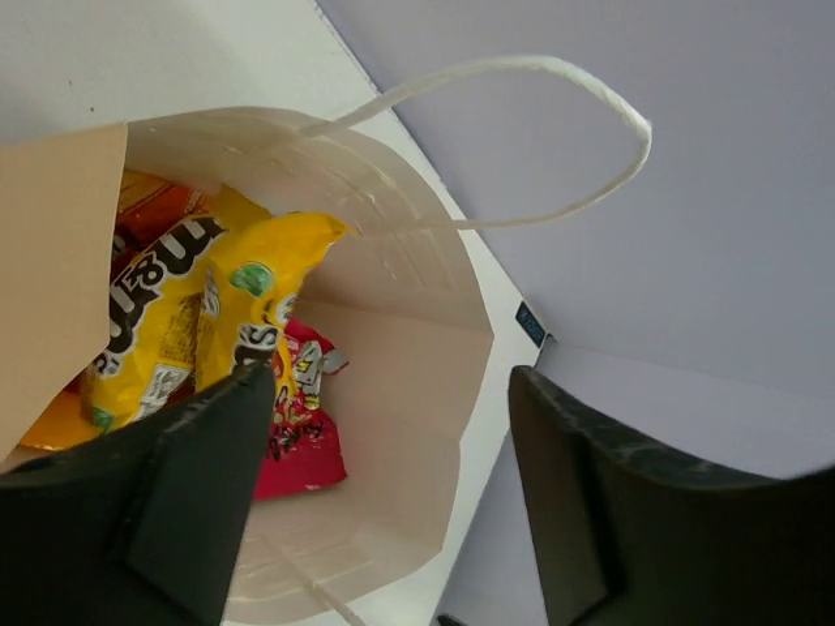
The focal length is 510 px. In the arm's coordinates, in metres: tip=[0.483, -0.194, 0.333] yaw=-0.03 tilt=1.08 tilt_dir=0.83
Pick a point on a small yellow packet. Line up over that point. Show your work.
Small yellow packet: pixel (258, 266)
Spot straight below the gripper: (237, 340)
Gap right in the picture ≈ 0.002 m
Gap up in the picture ≈ 0.029 m
Picture right, in the arm's axes = (cos(yaw), sin(yaw)) = (cos(-0.03), sin(-0.03)) = (1.000, -0.030)
Picture up, in the arm's axes = (-sin(yaw), cos(yaw)) = (0.030, 1.000)
Move = gap right × picture right + gap up × picture up = 0.002 × (1.000, -0.030) + 0.029 × (0.030, 1.000) = (0.003, 0.029) m
New position = tip + move = (0.483, -0.194) + (0.003, 0.029) = (0.486, -0.165) m
Length of the move = √(0.003² + 0.029²) = 0.029 m
Lined up before moving (within 0.02 m)? 0.029 ≥ 0.02, so no
